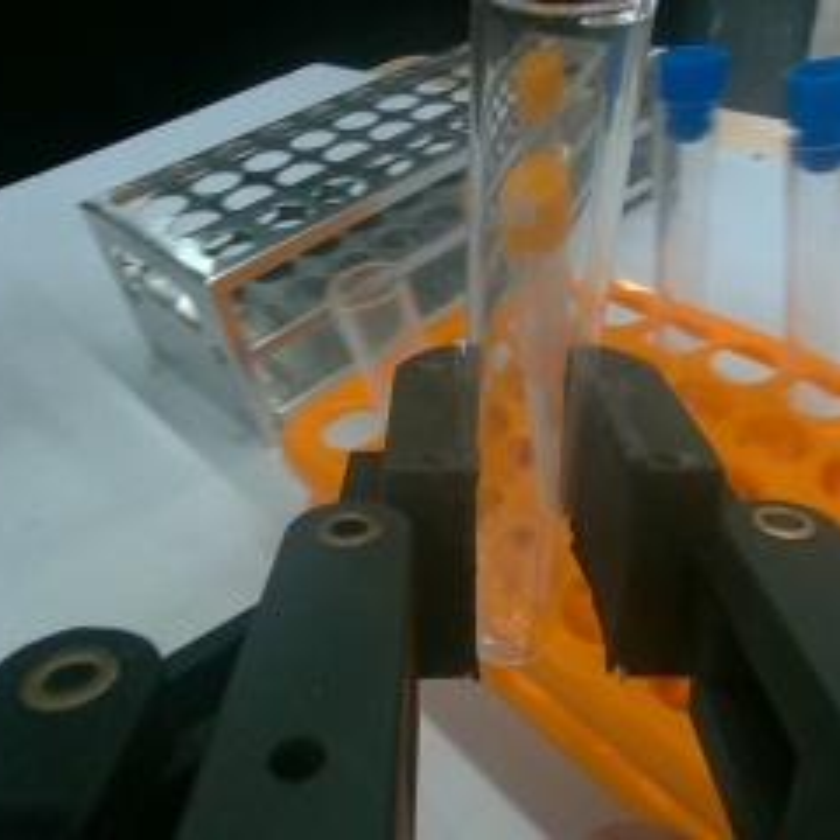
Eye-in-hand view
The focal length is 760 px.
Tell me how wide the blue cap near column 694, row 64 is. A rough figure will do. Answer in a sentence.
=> Width-wise, the blue cap near column 694, row 64 comes in at 15 millimeters.
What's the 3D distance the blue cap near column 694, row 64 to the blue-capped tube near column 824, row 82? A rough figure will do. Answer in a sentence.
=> The Euclidean distance from the blue cap near column 694, row 64 to the blue-capped tube near column 824, row 82 measures 36 millimeters.
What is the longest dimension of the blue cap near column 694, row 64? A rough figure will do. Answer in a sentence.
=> In the real world, the longest dimension of the blue cap near column 694, row 64 is about 22 millimeters.
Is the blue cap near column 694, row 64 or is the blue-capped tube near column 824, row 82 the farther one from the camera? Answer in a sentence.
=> Given the blue cap near column 694, row 64 and the blue-capped tube near column 824, row 82, the farther one from the lens is the blue cap.
